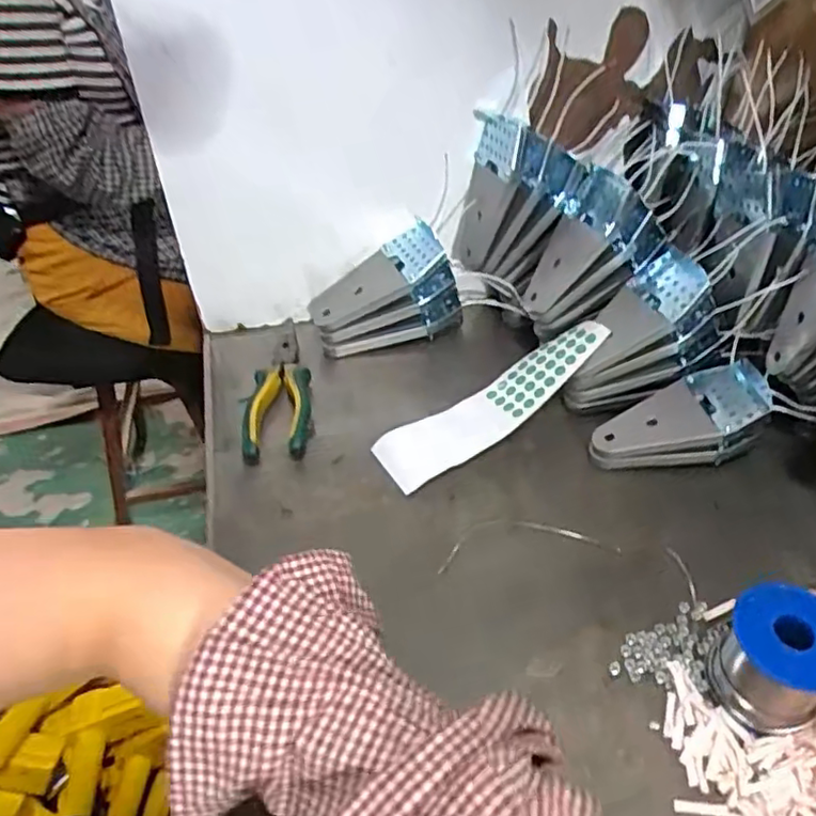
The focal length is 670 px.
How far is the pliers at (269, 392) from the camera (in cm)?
59.1
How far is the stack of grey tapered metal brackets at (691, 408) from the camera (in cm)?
55.1
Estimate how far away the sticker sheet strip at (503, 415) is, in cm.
57.1
